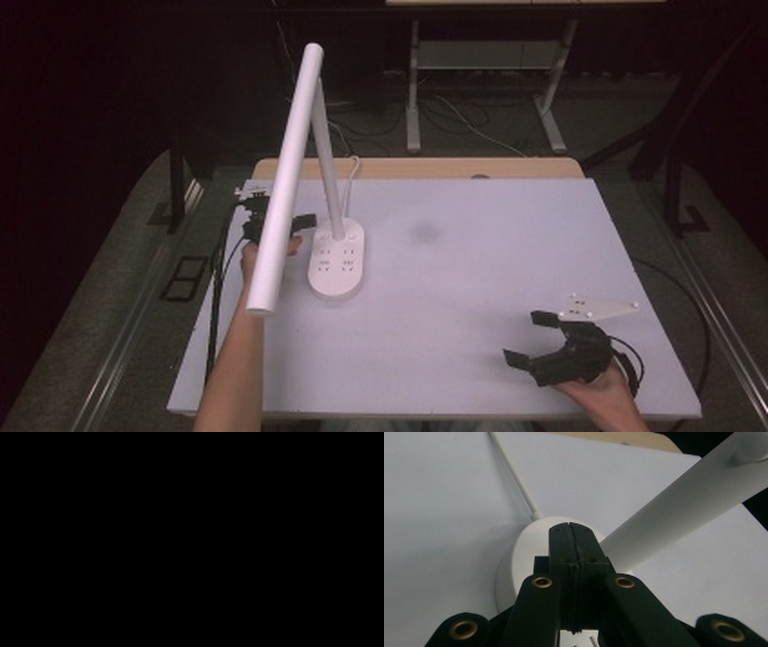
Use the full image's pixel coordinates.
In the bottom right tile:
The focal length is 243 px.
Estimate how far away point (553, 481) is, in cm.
25.1
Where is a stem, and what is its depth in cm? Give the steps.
Pixel: (693, 497)
Edges: (688, 468), (723, 511)
Apparent size = √((723 − 688)² + (511 − 468)²) = 55 px
Actual size ≈ 2.1 cm
Distance = focal length × actual size / apparent size = 243 × 2.1 / 55 = 9.3 cm
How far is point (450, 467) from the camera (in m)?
0.197
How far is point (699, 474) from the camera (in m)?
0.090
